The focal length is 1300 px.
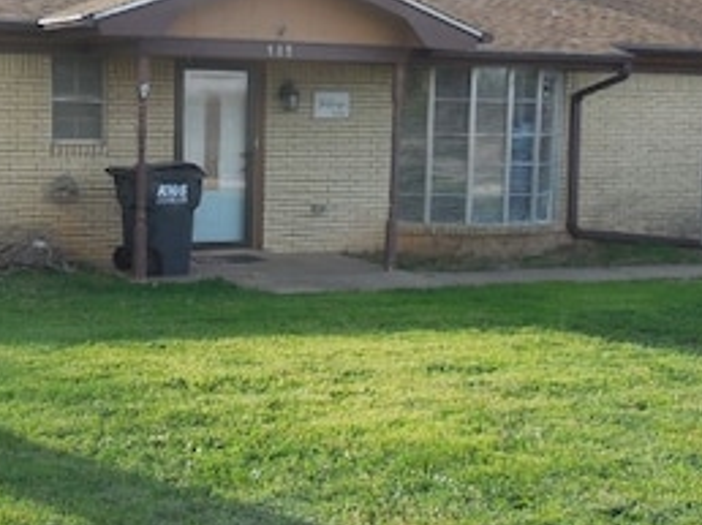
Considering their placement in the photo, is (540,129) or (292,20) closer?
(292,20)

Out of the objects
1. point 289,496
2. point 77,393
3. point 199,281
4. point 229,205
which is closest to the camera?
point 289,496

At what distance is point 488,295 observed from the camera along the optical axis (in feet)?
40.7

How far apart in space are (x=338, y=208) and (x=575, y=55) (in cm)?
335

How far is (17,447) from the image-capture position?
19.7ft

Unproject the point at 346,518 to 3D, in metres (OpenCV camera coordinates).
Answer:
(-0.02, 1.02, 5.23)

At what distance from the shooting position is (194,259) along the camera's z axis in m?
14.5

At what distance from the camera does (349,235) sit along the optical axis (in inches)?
622

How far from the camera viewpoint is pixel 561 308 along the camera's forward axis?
1145cm

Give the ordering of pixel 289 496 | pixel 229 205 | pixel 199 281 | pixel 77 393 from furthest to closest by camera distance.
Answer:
pixel 229 205, pixel 199 281, pixel 77 393, pixel 289 496

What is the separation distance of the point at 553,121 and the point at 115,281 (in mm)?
6751

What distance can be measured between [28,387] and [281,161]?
324 inches

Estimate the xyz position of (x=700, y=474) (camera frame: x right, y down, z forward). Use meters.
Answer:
(1.58, 0.97, 6.20)

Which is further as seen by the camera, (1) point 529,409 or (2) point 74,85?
(2) point 74,85

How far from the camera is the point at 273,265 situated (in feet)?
46.8

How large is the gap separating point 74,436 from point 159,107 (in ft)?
28.4

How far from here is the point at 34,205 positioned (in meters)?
13.8

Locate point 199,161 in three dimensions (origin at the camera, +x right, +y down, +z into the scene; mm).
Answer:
(-1756, -1172, 15020)

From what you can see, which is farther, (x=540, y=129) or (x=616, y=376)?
(x=540, y=129)

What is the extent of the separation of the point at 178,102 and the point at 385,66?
102 inches

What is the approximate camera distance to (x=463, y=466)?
6086 mm

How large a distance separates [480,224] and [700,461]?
10093mm

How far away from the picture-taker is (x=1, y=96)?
1357cm
